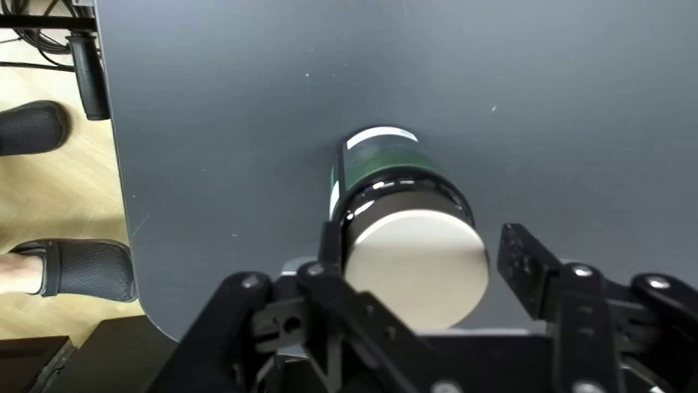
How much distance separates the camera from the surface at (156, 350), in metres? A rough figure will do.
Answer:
1.09 metres
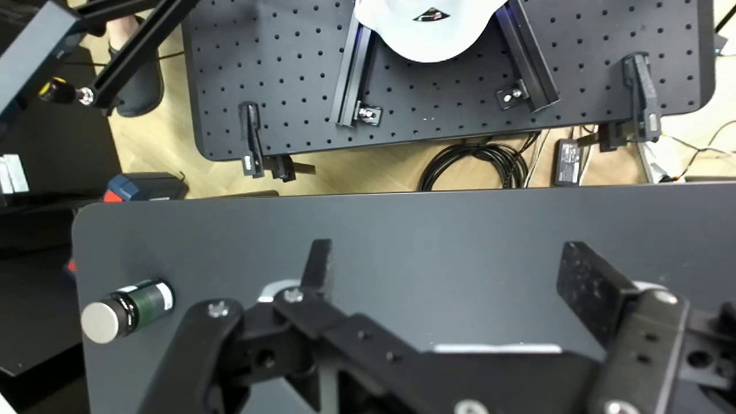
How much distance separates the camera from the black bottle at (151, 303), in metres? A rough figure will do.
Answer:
0.62 metres
